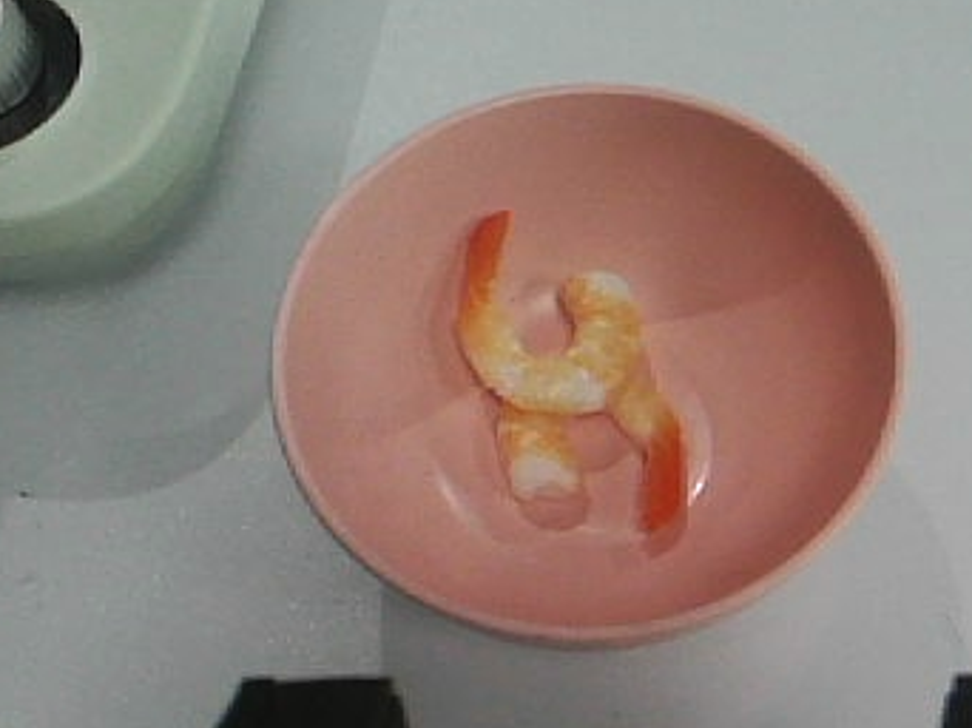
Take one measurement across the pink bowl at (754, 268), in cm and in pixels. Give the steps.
Physical span ≈ 13.1 cm
Edge pixels: (274, 365), (899, 365)
Span in the image = 899 − 274 = 625 px
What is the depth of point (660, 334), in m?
0.347
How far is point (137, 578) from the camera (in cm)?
33.8
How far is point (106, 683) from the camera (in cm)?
32.6
